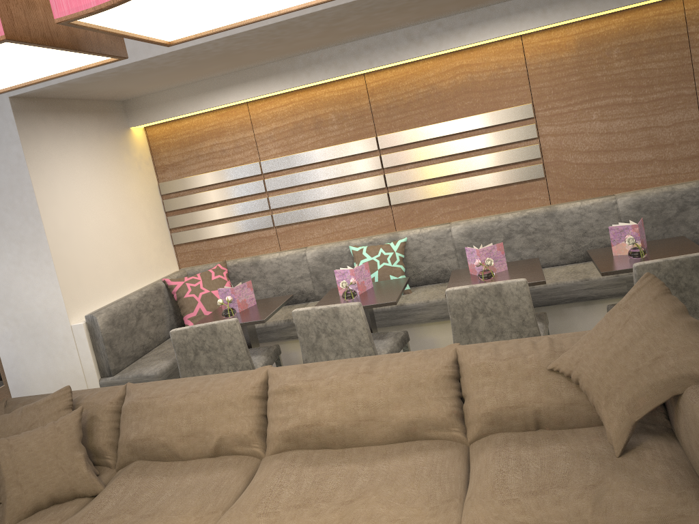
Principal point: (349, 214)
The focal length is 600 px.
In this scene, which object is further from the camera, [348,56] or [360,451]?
[348,56]

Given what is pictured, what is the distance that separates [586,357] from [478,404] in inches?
16.4

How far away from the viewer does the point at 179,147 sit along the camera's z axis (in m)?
4.64

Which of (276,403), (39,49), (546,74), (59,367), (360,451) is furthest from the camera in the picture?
(546,74)

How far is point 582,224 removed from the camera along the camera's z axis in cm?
387

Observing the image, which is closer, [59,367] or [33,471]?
[33,471]

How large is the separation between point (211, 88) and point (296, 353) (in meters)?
1.97

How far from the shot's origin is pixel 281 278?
14.5 feet

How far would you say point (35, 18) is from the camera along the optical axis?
1.45 meters

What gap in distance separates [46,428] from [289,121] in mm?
2626

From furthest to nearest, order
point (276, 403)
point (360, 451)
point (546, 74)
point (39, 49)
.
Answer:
point (546, 74), point (276, 403), point (360, 451), point (39, 49)

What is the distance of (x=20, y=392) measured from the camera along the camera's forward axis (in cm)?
375

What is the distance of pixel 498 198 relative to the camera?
163 inches

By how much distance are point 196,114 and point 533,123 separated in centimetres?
245

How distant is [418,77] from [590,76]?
1114 millimetres

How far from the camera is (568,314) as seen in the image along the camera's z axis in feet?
12.2

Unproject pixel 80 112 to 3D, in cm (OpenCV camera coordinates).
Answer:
(-178, -68, 400)

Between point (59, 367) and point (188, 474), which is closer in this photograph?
point (188, 474)

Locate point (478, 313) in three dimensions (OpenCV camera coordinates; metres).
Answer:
(0.60, 0.46, 2.80)

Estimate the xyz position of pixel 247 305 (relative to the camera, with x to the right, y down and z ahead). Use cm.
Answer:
(-64, 57, 376)

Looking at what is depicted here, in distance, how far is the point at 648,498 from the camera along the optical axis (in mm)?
1647

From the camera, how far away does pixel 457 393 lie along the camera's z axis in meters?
2.23

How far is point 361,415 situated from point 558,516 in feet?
2.58
